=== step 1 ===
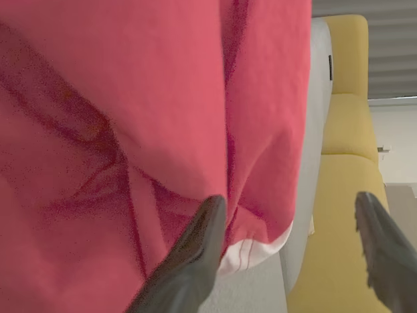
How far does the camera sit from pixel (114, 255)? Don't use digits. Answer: Twelve centimetres.
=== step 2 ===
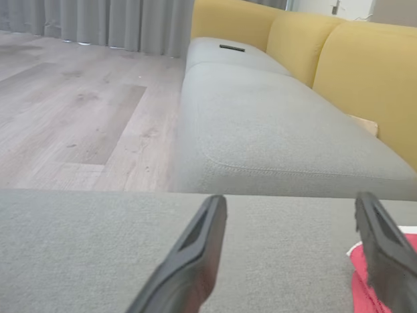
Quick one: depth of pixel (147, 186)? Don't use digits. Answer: One hundred twenty centimetres.
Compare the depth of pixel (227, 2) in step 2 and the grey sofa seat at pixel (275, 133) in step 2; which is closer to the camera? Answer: The grey sofa seat at pixel (275, 133) in step 2.
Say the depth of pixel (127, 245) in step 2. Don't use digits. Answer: Thirty-three centimetres.
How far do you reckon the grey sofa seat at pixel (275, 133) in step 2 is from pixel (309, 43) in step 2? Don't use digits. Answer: One hundred nineteen centimetres.
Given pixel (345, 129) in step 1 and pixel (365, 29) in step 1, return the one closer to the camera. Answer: Pixel (345, 129) in step 1.
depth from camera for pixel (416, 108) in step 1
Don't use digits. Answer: Three hundred centimetres.
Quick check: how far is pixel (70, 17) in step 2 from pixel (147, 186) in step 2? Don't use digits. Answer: Two hundred ninety-seven centimetres.
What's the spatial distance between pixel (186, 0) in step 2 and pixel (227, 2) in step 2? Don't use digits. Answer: Ninety-three centimetres.
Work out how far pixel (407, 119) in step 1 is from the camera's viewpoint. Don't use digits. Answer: Two hundred seventy-eight centimetres.
